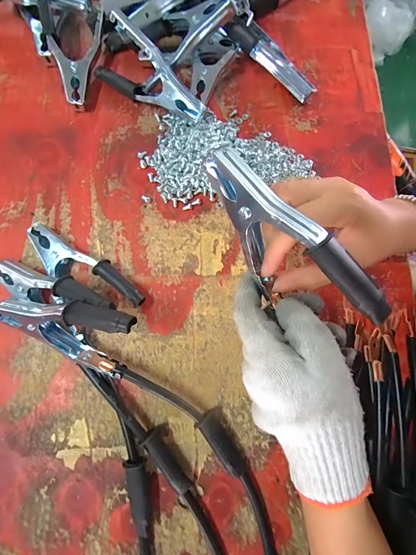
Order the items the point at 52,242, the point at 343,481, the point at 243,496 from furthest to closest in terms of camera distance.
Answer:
1. the point at 52,242
2. the point at 243,496
3. the point at 343,481

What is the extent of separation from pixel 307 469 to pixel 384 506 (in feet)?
0.39

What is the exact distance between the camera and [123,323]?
0.24 meters

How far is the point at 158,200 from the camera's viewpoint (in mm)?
346

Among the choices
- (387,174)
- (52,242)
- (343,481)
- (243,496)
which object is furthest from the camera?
(387,174)

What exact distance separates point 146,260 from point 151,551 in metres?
0.28

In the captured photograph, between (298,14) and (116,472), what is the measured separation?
62.0 cm

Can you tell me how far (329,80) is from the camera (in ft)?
1.26

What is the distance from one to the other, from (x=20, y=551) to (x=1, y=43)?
0.60m

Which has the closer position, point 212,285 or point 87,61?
point 212,285

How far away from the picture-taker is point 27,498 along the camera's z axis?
0.946 ft

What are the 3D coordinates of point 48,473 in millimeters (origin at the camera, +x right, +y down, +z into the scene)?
(-154, 190, 293)

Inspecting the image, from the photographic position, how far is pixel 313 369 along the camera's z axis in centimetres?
18.5

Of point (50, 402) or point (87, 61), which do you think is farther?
point (87, 61)

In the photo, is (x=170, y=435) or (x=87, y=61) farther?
(x=87, y=61)

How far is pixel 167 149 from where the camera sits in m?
0.35

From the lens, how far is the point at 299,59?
39.3cm

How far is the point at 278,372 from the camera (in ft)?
0.62

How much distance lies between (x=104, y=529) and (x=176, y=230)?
30.2 cm

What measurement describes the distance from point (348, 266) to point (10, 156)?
0.41 m

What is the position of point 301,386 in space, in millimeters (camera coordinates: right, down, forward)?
(58, 66, 182)

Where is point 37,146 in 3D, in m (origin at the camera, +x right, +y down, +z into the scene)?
(-0.213, -0.164, 0.363)

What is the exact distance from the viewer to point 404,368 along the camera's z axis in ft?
1.02
